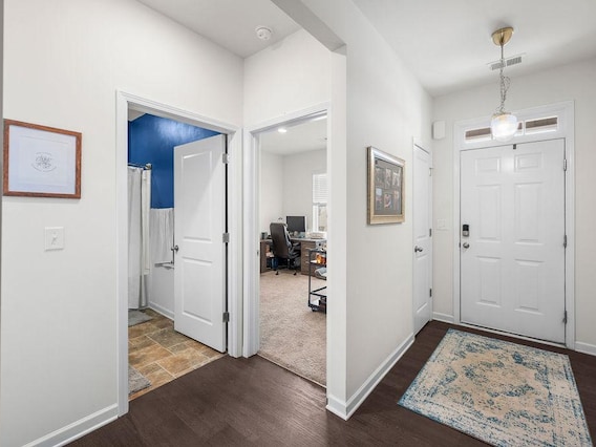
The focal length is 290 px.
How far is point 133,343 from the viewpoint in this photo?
2.95 metres

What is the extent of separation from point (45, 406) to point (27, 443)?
0.58 ft

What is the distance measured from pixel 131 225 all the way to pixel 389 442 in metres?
3.58

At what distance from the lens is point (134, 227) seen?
3.77 metres

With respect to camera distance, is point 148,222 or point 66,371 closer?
point 66,371

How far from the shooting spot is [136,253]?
12.4 feet

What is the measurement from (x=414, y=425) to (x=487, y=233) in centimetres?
226

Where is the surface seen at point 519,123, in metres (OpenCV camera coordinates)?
(2.33, -1.05, 2.91)

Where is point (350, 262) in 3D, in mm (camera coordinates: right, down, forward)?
(359, 263, 1913)

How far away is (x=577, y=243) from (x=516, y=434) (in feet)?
6.54

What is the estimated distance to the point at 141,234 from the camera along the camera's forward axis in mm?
3822

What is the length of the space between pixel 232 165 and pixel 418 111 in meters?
2.04

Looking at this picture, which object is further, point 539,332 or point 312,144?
point 312,144

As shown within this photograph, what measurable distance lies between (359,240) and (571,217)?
7.55 ft

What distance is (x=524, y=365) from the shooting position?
2.39 m

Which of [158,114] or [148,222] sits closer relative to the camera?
[158,114]

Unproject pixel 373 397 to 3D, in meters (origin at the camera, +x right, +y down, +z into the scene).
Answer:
(0.55, 1.26, 2.07)

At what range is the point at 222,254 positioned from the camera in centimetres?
270

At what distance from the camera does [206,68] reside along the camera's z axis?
7.99 feet

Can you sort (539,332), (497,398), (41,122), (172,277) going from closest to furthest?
1. (41,122)
2. (497,398)
3. (539,332)
4. (172,277)

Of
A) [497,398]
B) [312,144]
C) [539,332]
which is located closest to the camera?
[497,398]

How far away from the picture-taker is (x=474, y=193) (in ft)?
10.5

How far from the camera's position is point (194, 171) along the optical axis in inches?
118
